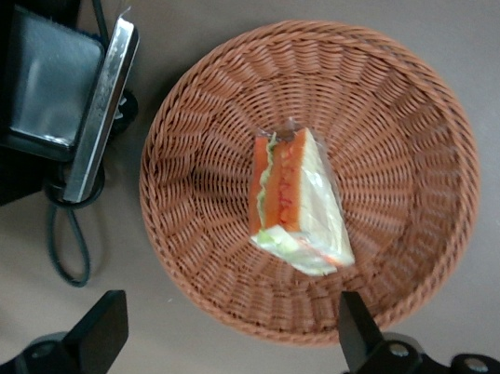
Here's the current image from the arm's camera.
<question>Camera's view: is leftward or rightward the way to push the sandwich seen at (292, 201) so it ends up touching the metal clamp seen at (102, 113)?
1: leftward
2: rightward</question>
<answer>1</answer>
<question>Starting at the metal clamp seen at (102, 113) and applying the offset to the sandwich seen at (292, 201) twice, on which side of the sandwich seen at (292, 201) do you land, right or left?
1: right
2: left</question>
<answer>1</answer>
